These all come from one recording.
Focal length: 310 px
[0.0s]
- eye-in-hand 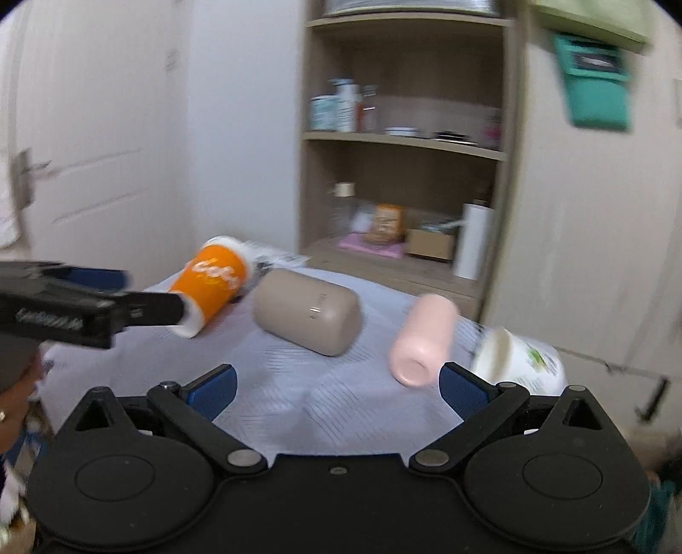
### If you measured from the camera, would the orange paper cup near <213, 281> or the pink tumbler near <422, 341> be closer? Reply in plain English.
That's the pink tumbler.

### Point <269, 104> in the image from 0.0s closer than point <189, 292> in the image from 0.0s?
nope

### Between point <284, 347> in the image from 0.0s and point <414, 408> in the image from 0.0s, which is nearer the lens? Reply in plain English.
I'd say point <414, 408> in the image from 0.0s.

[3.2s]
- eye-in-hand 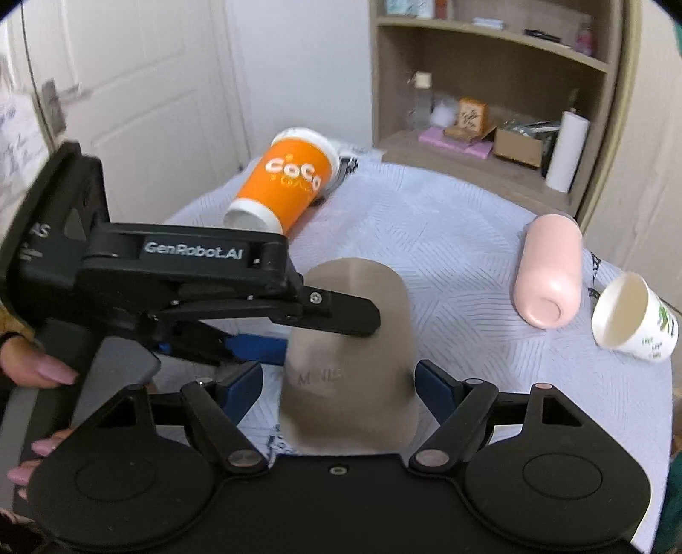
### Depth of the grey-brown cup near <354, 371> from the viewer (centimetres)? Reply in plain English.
I'd say 14.0 cm.

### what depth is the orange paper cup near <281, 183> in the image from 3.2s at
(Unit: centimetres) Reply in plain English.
About 29.4 cm.

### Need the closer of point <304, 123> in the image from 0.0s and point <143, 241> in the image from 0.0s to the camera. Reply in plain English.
Point <304, 123> in the image from 0.0s is closer to the camera.

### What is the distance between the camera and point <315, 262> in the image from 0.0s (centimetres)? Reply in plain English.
It's roughly 79.6 cm from the lens.

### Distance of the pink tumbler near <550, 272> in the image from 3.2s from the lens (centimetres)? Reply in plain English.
Around 20.7 cm.

